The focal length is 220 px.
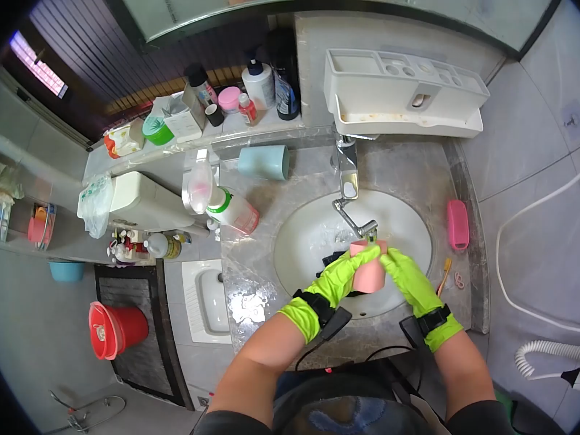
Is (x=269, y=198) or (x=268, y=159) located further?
(x=269, y=198)

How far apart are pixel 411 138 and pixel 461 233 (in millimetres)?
277

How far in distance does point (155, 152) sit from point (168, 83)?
399 millimetres

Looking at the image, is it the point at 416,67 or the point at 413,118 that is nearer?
the point at 416,67

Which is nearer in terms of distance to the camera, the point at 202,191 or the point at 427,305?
the point at 202,191

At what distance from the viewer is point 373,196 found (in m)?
0.582

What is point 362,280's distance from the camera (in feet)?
1.399

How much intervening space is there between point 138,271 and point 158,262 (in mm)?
227

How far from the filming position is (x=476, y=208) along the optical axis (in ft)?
1.294

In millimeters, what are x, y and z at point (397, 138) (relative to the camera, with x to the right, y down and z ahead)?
(270, -202, 493)

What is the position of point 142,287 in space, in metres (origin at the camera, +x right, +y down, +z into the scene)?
(-1.052, 0.493, 1.274)

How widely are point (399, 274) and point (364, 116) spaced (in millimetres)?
295

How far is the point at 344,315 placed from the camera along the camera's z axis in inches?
14.92

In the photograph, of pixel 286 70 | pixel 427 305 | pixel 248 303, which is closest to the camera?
pixel 427 305

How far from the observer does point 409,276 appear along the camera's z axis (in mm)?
366

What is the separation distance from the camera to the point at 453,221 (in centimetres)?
42.4

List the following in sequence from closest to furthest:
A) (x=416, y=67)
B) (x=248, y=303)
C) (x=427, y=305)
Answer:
(x=416, y=67)
(x=427, y=305)
(x=248, y=303)

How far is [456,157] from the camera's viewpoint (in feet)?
1.438

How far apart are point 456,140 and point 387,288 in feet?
1.408

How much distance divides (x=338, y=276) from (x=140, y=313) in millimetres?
1482

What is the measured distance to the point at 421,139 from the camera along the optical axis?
49.8cm

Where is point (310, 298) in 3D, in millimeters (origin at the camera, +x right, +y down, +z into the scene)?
(35, 145, 381)

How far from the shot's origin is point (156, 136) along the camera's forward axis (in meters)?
0.469
